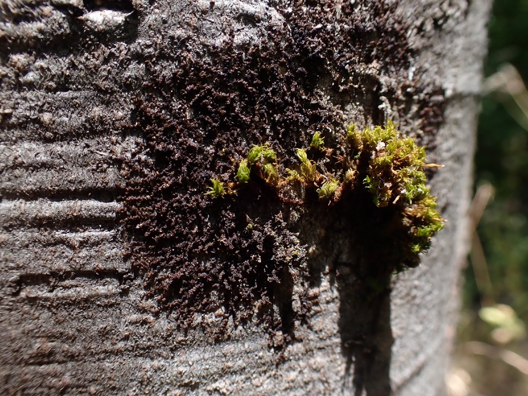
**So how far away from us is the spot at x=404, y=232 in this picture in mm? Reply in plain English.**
The distance between the lens and the spot at x=404, y=232 is 84 mm.

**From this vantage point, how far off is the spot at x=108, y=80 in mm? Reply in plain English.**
The spot at x=108, y=80 has a depth from the camera of 68 mm.

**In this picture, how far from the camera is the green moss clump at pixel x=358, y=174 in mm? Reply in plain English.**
From the viewpoint of this photo, the green moss clump at pixel x=358, y=174 is 80 mm away.

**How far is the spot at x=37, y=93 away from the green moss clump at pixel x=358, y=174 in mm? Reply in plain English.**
The direct distance between the spot at x=37, y=93 and the green moss clump at pixel x=358, y=174 works out to 54 mm.

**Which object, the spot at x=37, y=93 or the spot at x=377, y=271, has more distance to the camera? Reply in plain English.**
Ranking the spot at x=37, y=93 and the spot at x=377, y=271 by depth, the farther comes out as the spot at x=377, y=271.

